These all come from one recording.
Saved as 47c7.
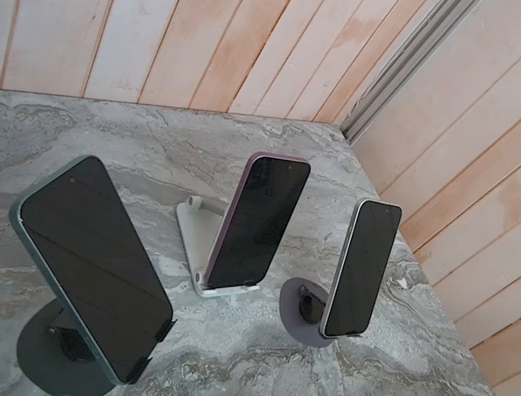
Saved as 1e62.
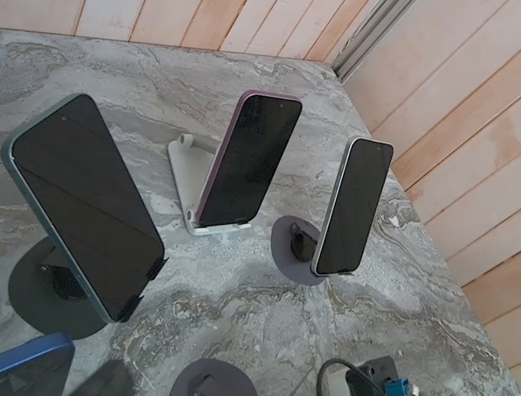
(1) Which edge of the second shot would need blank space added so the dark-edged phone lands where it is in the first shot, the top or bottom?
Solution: top
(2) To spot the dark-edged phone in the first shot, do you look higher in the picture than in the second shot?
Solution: no
